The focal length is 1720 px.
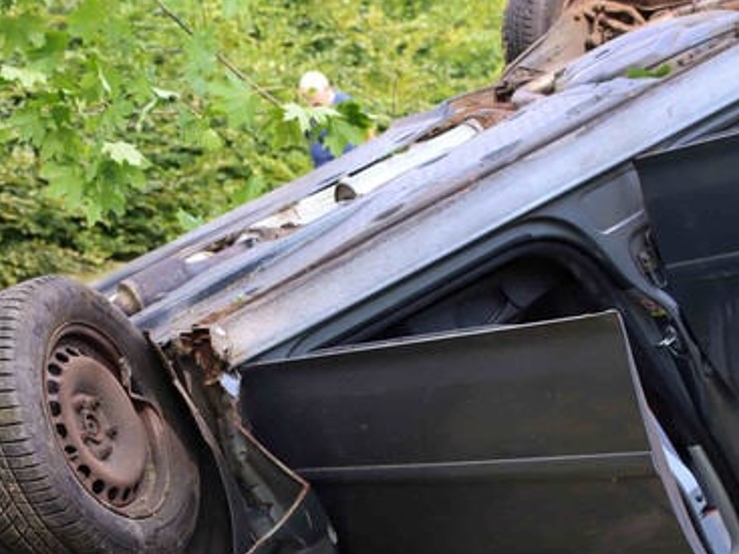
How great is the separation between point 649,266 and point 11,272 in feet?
31.1

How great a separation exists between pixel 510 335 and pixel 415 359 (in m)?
0.28

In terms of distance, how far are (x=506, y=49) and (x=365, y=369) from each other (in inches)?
104

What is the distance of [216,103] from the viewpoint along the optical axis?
13.8ft

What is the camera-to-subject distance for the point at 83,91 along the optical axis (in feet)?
13.3

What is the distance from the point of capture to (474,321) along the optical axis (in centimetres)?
436

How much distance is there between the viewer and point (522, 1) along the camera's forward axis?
6151mm

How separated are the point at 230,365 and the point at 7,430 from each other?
0.57 meters

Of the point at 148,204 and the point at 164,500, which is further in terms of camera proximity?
the point at 148,204

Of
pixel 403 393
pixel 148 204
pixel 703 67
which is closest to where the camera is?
pixel 403 393

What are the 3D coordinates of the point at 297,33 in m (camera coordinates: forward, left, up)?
(14.81, 0.62, 2.06)

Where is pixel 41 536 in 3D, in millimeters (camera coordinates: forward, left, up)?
(3877, 748, -591)

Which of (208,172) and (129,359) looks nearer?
(129,359)

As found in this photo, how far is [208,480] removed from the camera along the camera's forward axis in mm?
4356

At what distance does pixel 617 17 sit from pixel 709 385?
2.25 m

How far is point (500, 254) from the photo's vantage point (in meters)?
4.23

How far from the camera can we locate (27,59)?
3.98 m

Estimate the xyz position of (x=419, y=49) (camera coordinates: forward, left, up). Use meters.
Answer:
(15.49, -0.44, 2.01)

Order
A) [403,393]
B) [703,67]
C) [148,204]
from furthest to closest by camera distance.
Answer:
[148,204]
[703,67]
[403,393]

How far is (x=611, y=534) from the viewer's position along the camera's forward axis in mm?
3534

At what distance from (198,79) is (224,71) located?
0.13 meters

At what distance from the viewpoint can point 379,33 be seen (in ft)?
49.5

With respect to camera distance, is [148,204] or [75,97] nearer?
[75,97]
